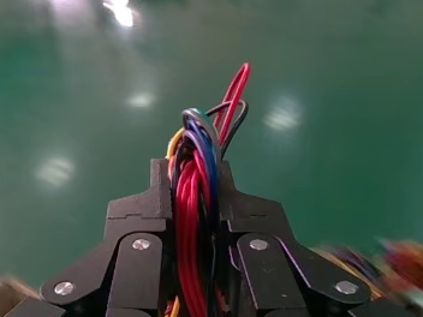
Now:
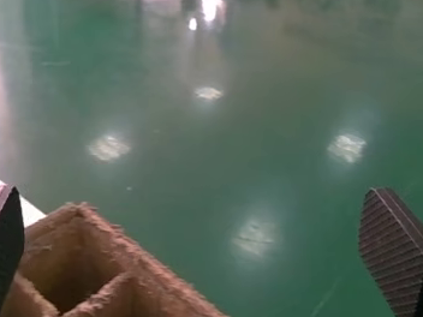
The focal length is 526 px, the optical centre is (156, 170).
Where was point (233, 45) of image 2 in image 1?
[155, 50]
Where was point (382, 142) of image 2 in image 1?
[304, 122]
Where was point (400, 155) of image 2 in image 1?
[322, 131]
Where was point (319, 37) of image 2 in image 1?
[229, 31]
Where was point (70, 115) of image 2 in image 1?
[4, 157]
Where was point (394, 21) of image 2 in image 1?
[296, 1]
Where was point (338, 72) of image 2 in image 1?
[252, 62]
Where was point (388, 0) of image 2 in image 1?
out of view
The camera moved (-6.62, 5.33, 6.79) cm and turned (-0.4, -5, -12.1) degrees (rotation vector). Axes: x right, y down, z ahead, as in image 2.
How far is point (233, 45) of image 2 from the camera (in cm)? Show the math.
Same point in image 1: (155, 50)
Lens distortion: small
With the camera's turn undone = (155, 50) rotated by (0.4, 5, 12.1) degrees = (227, 53)
Disparity in y = 53 - 45 = 8 px, too small to triangulate
Depth ≈ 309.5 cm
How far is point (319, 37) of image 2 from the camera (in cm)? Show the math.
Same point in image 1: (229, 31)
Lens distortion: small
With the camera's turn undone = (229, 31) rotated by (0.4, 5, 12.1) degrees = (305, 48)
Disparity in x = 305 - 319 = -14 px
Pixels from centre = 305 - 156 = 149 px
Depth = (focal length * move right - pixels from centre * move ahead) / disparity = (526 * (-6.62) - 149 * 6.79) / (-14) = (-3482.12 - 1011.71) / (-14) = -4493.83 / (-14) = 321.0 cm
